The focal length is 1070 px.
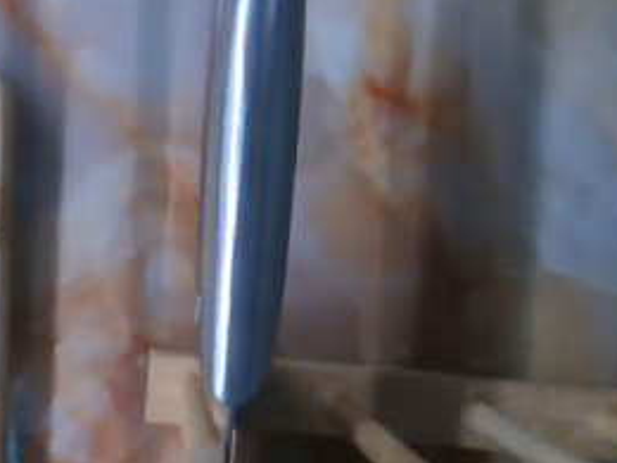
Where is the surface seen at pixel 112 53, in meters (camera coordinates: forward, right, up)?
(0.325, -0.060, 0.054)

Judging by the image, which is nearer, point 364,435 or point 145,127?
point 364,435

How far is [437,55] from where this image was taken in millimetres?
342

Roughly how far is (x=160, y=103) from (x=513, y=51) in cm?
11.3

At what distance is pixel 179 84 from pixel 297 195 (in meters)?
0.050

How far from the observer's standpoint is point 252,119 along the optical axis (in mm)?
231

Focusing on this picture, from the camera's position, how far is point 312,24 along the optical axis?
335 mm

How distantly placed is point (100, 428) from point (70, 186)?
0.075 m

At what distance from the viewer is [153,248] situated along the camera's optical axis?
32.8cm

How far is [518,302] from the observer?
0.349 m

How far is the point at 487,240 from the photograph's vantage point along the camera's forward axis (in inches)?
13.65

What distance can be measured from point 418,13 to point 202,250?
13.7 centimetres

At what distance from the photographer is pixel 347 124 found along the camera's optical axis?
0.338 m

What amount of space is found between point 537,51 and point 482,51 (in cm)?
1.8

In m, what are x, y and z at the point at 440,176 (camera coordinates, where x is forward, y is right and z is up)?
(0.343, 0.042, 0.017)

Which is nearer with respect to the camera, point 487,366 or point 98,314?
point 98,314

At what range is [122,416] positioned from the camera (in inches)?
12.90

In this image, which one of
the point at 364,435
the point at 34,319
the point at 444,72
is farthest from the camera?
the point at 444,72

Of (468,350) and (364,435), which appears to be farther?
(468,350)

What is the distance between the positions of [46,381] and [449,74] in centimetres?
15.8

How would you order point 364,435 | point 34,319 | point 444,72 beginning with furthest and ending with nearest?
1. point 444,72
2. point 34,319
3. point 364,435

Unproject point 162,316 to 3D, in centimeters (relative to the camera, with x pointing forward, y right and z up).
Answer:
(32.9, -4.5, -2.6)

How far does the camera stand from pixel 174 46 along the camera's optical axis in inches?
12.93
